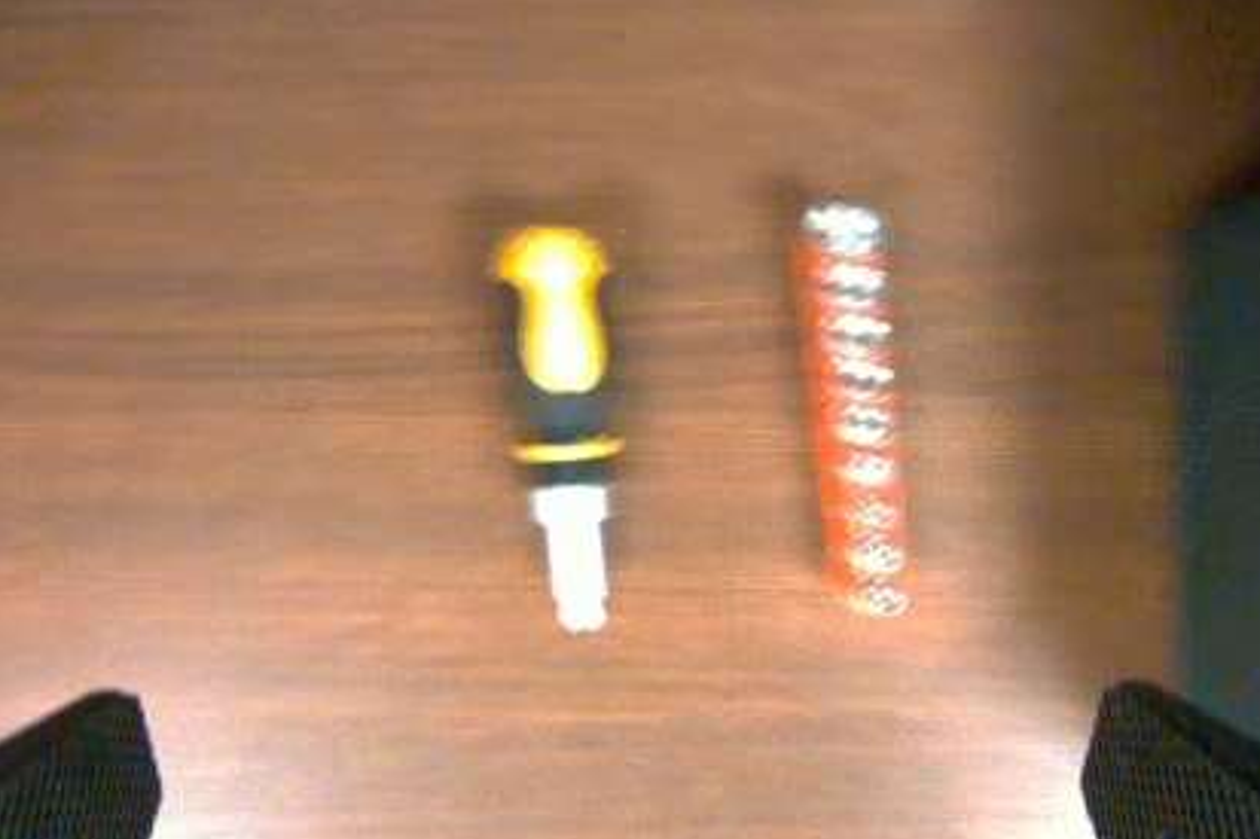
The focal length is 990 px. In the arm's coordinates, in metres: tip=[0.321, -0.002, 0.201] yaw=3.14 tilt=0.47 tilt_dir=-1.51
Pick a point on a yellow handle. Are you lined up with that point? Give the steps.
Yellow handle: at (553, 263)
Where the gripper would land: (645, 509)
Gap right in the picture ≈ -0.026 m
Gap up in the picture ≈ 0.072 m
Picture right, in the arm's axes = (cos(yaw), sin(yaw)) = (cos(3.14), sin(3.14)) = (-1.000, 0.002)
Picture up, in the arm's axes = (-sin(yaw), cos(yaw)) = (-0.002, -1.000)
Move = gap right × picture right + gap up × picture up = -0.026 × (-1.000, 0.002) + 0.072 × (-0.002, -1.000) = (0.026, -0.072) m
Goal = tip + move = (0.321, -0.002) + (0.026, -0.072) = (0.347, -0.074) m
Distance to move = √(0.026² + (-0.072)²) = 0.077 m
Lined up (within 0.02 m)? 0.077 ≥ 0.02, so no
